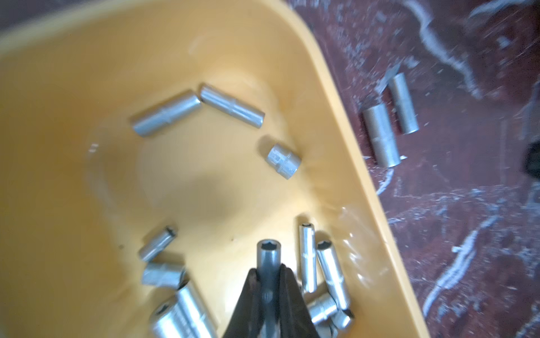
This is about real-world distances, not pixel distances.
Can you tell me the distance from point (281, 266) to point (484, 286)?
24.0 centimetres

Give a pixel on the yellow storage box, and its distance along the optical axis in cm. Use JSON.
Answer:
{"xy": [73, 87], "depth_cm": 9.4}

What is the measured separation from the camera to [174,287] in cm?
12.8

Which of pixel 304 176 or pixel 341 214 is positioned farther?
pixel 304 176

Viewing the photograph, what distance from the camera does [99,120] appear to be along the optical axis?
0.123m

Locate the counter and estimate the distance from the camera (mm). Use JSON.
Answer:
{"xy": [467, 204], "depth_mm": 184}

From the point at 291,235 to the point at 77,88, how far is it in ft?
0.510

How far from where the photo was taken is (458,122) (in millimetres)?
181

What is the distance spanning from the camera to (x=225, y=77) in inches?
5.54

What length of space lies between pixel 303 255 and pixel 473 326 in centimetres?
20.0

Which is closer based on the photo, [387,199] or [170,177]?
[170,177]

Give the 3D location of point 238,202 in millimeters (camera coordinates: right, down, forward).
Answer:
(-24, 25, 145)

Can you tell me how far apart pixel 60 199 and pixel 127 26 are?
98 mm

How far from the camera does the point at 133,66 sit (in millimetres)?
102

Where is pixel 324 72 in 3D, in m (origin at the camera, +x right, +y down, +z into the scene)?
(0.026, -0.042, 0.088)

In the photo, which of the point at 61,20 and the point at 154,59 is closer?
the point at 61,20

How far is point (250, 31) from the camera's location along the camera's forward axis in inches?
3.91

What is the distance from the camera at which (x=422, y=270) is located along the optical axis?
0.177 m

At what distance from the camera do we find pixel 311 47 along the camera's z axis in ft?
0.283
